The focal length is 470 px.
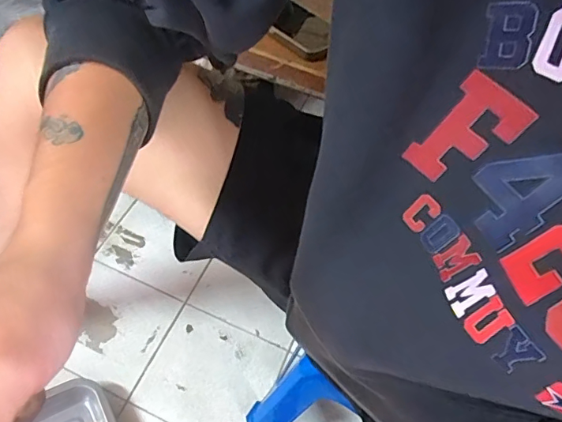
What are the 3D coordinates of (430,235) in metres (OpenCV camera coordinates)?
(0.084, 0.016, 0.291)

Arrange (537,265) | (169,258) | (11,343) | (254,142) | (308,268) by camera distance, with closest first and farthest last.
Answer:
(11,343) < (537,265) < (308,268) < (254,142) < (169,258)

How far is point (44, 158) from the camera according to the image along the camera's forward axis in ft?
0.78

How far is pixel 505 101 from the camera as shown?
255 millimetres

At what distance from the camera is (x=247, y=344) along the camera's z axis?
80.0cm

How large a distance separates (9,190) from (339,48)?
36.0cm

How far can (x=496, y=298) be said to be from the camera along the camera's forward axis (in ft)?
0.78

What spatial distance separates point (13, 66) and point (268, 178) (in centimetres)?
23.2

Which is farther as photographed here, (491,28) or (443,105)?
(443,105)

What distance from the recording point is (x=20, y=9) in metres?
0.99

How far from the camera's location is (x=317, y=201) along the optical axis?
1.088 ft

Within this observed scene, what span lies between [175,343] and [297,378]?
28.6 cm

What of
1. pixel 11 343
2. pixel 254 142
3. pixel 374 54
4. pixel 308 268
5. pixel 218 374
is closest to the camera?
pixel 11 343

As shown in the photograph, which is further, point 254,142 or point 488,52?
point 254,142

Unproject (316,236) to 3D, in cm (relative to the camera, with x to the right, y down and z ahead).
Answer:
(2.3, 1.9, 34.0)

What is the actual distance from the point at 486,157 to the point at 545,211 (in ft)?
0.13

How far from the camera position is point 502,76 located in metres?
0.25

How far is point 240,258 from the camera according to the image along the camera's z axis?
0.46 m

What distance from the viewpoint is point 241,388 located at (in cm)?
74.8

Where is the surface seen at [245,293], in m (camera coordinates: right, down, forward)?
(-0.069, 0.154, 0.864)

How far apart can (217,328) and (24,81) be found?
555 millimetres

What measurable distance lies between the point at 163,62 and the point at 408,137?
0.532 feet

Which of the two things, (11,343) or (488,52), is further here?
(488,52)
